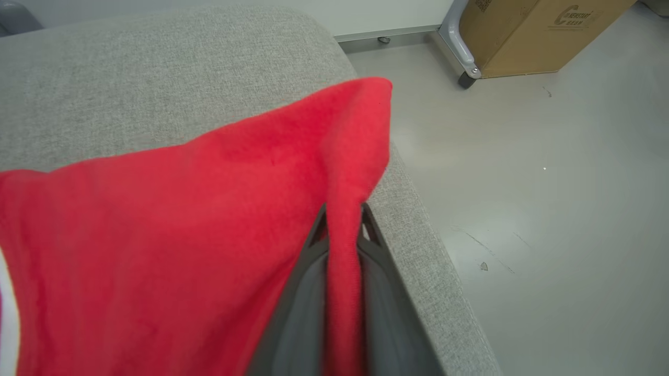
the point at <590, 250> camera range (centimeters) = 60.5
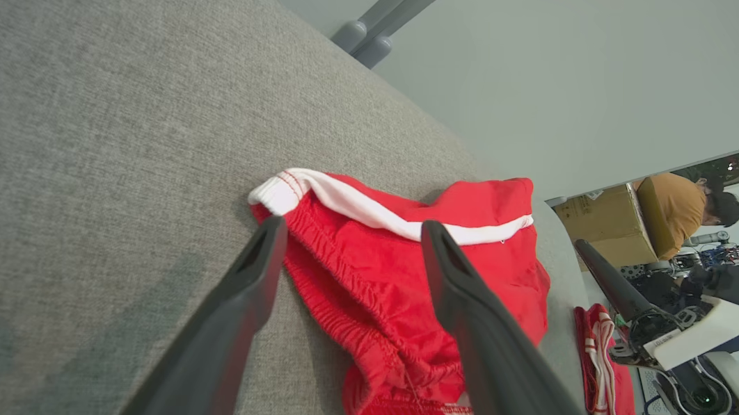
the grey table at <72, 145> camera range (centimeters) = 10.5
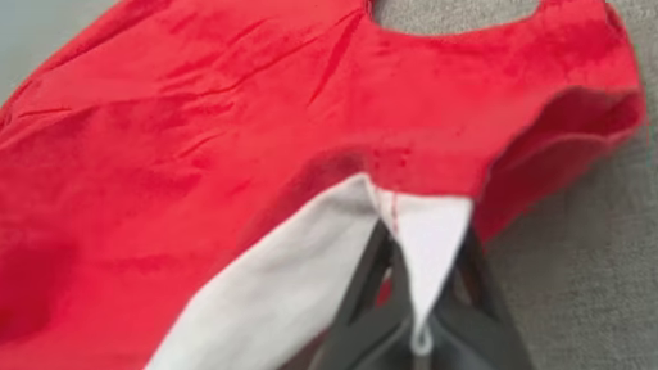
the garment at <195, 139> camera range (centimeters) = 25.0
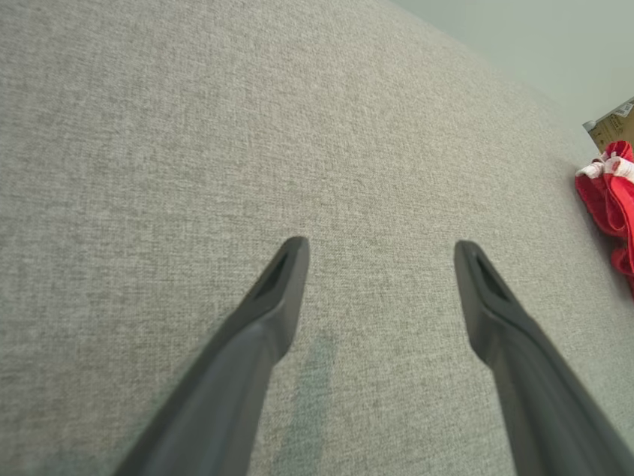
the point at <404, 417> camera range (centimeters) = 15.5
